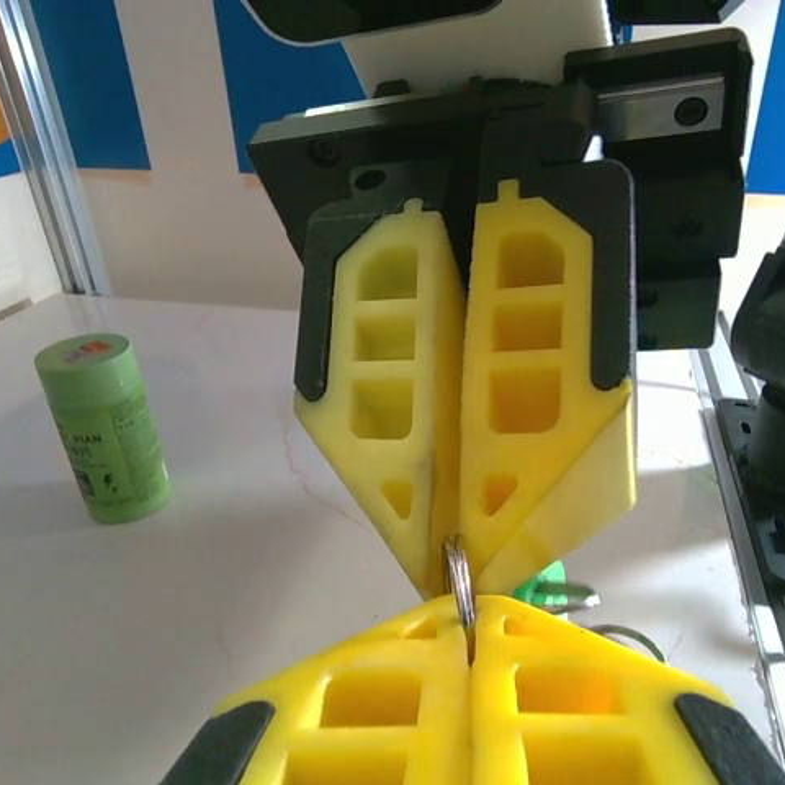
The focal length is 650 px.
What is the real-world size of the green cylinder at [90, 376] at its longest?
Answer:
11.3 cm
